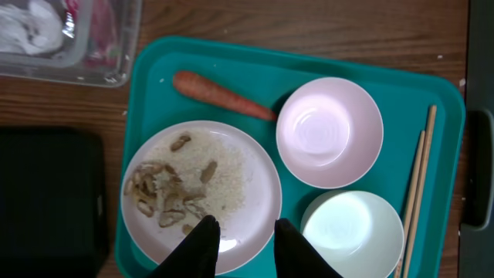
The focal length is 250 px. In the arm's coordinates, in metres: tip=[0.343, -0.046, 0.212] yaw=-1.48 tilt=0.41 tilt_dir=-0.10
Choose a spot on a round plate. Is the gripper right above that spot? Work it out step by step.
Round plate: pixel (249, 224)
Where the gripper would land: (233, 158)
Offset right in the image: about 0.020 m
Offset up in the image: about -0.084 m
Image right, in the arm's axes = (cos(yaw), sin(yaw)) = (cos(-1.48), sin(-1.48)) = (0.091, -0.996)
Image up, in the arm's axes = (-sin(yaw), cos(yaw)) = (0.996, 0.091)
Move = offset right * image right + offset up * image up = 0.020 * (0.091, -0.996) + (-0.084) * (0.996, 0.091) = (-0.082, -0.028) m
Target = tip + move = (0.343, -0.046) + (-0.082, -0.028) = (0.261, -0.074) m
Length of the move = sqrt((-0.082)^2 + (-0.028)^2) = 0.087 m
Lined up (within 0.02 m)? 0.087 >= 0.02, so no
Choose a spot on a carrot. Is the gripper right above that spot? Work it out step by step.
Carrot: pixel (196, 87)
Where the gripper would land: (233, 158)
Offset right in the image: about -0.042 m
Offset up in the image: about 0.081 m
Image right, in the arm's axes = (cos(yaw), sin(yaw)) = (cos(-1.48), sin(-1.48)) = (0.091, -0.996)
Image up, in the arm's axes = (-sin(yaw), cos(yaw)) = (0.996, 0.091)
Move = offset right * image right + offset up * image up = -0.042 * (0.091, -0.996) + 0.081 * (0.996, 0.091) = (0.077, 0.049) m
Target = tip + move = (0.343, -0.046) + (0.077, 0.049) = (0.420, 0.003) m
Length of the move = sqrt(0.077^2 + 0.049^2) = 0.091 m
Lined up (within 0.02 m)? 0.091 >= 0.02, so no
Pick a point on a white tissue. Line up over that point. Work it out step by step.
White tissue: pixel (32, 35)
Where the gripper would land: (233, 158)
Offset right in the image: about -0.205 m
Offset up in the image: about 0.130 m
Image right, in the arm's axes = (cos(yaw), sin(yaw)) = (cos(-1.48), sin(-1.48)) = (0.091, -0.996)
Image up, in the arm's axes = (-sin(yaw), cos(yaw)) = (0.996, 0.091)
Move = offset right * image right + offset up * image up = -0.205 * (0.091, -0.996) + 0.130 * (0.996, 0.091) = (0.111, 0.216) m
Target = tip + move = (0.343, -0.046) + (0.111, 0.216) = (0.454, 0.170) m
Length of the move = sqrt(0.111^2 + 0.216^2) = 0.243 m
Lined up before the move (within 0.02 m)? 0.243 >= 0.02, so no
